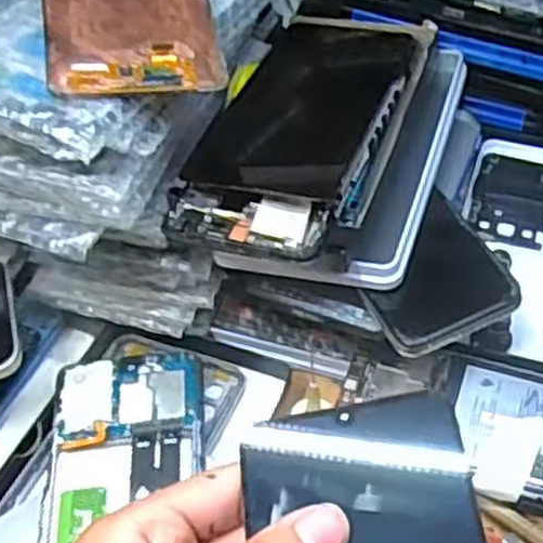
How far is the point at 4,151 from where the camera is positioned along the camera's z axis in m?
0.368

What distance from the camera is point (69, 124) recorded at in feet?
1.115

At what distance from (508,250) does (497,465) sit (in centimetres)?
14.2

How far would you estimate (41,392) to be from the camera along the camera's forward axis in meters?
0.439

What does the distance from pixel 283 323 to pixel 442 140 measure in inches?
5.22

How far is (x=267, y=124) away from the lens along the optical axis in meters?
0.459

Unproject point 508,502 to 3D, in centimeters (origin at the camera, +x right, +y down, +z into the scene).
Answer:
(11.2, 10.9, 36.3)

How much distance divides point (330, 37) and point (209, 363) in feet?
0.714

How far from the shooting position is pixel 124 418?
15.71 inches

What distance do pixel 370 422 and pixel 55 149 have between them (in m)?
0.170

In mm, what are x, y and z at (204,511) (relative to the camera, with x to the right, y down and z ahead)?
(-21, 78, 259)

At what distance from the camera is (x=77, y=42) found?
36.6 cm

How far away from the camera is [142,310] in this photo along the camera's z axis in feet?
1.406

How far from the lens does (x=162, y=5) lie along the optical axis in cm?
38.8

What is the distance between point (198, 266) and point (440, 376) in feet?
0.447

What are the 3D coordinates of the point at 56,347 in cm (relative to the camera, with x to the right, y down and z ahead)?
(-11.4, 4.2, 45.0)

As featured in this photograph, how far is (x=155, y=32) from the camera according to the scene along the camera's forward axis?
0.375m

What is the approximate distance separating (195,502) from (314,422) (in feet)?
0.154
